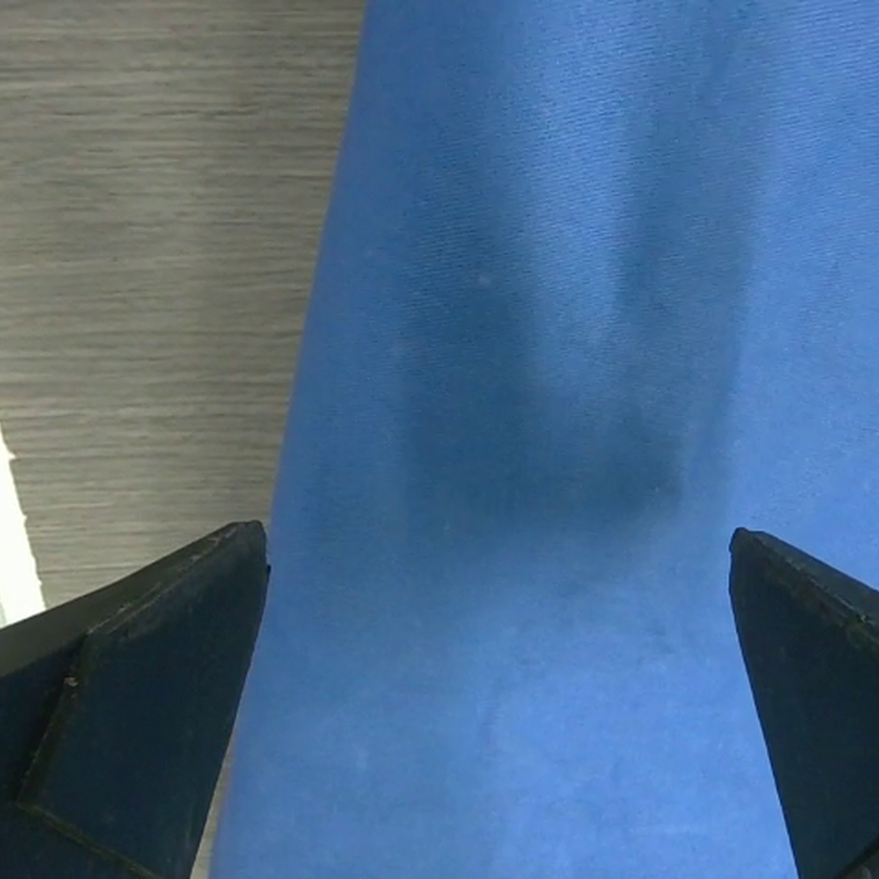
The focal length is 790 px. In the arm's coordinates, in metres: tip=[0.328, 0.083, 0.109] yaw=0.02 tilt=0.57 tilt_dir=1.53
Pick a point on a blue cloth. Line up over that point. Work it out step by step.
Blue cloth: at (808, 270)
Going straight down, the gripper lands at: (494, 511)
Error right in the picture ≈ 0.058 m
Error up in the picture ≈ 0.049 m
Picture right, in the arm's axes = (cos(yaw), sin(yaw)) = (cos(0.02), sin(0.02)) = (1.000, 0.020)
Picture up, in the arm's axes = (-sin(yaw), cos(yaw)) = (-0.020, 1.000)
Move = error right * picture right + error up * picture up = 0.058 * (1.000, 0.020) + 0.049 * (-0.020, 1.000) = (0.057, 0.050) m
Target = tip + move = (0.328, 0.083) + (0.057, 0.050) = (0.385, 0.133) m
Length of the move = sqrt(0.057^2 + 0.050^2) = 0.076 m
Lined up before the move (within 0.02 m)? 0.076 >= 0.02, so no
